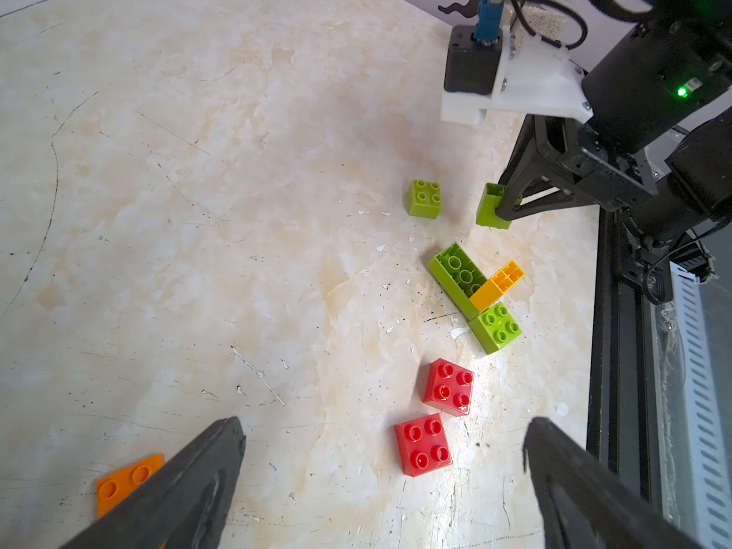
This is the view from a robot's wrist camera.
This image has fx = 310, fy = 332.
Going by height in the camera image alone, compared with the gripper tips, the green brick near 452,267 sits higher.
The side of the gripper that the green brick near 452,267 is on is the right.
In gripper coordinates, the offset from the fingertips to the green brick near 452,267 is 7.0 cm to the right, 4.7 cm down and 19.4 cm forward.
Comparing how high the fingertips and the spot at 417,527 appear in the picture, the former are higher.
